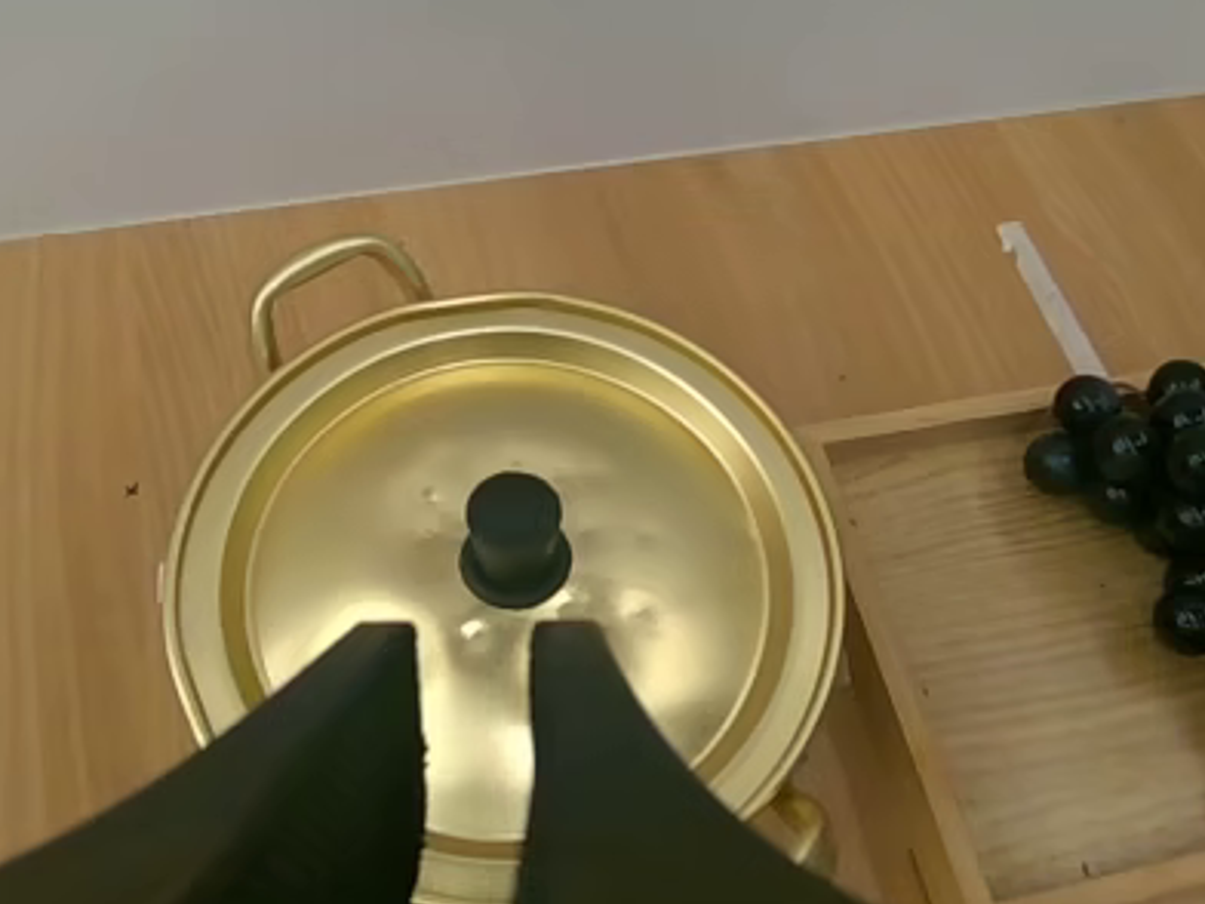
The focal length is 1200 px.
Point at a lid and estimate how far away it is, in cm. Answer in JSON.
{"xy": [539, 435], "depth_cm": 32.8}
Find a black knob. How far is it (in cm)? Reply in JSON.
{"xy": [511, 551], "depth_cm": 27.9}
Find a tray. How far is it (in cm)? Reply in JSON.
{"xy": [1086, 757], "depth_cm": 35.3}
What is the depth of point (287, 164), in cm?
45.0
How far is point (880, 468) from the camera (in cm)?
40.4
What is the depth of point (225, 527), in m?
0.305
